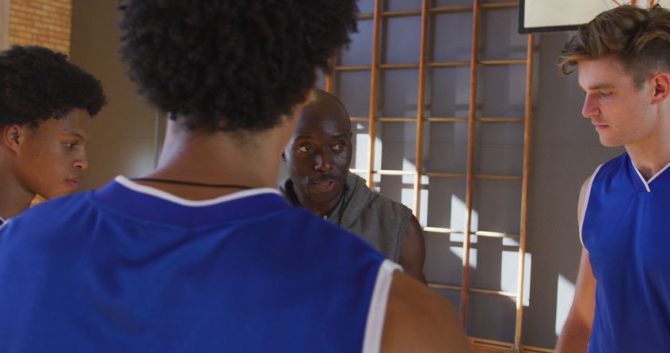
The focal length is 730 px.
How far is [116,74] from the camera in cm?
868

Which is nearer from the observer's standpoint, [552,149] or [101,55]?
[552,149]

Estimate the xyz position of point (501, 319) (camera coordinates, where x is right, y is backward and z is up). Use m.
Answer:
(1.49, -6.49, -1.28)

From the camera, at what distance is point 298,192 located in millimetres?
2292

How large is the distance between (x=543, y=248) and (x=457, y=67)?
6.03 feet

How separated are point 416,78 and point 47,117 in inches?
202

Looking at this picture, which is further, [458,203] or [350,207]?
[458,203]

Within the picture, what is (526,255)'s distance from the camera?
6.36 meters

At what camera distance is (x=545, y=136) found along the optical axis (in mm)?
6320

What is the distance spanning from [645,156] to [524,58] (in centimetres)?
470

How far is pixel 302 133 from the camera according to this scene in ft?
7.36

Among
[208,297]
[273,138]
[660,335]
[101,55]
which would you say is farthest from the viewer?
[101,55]

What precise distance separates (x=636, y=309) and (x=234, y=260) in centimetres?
141

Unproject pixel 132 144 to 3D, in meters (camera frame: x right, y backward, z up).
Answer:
(-2.37, -8.55, 0.38)

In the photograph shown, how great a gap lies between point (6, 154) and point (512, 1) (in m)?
5.27

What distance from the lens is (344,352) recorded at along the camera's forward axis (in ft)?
2.41

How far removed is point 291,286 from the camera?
2.46 ft

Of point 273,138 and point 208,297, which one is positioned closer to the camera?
point 208,297

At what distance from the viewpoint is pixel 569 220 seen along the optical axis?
20.3 feet

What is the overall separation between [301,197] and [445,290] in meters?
4.70

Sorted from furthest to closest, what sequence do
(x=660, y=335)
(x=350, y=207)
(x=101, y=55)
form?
1. (x=101, y=55)
2. (x=350, y=207)
3. (x=660, y=335)

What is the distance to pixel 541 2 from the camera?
5090mm

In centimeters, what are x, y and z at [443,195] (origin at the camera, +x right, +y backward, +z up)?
(101, -676, -17)
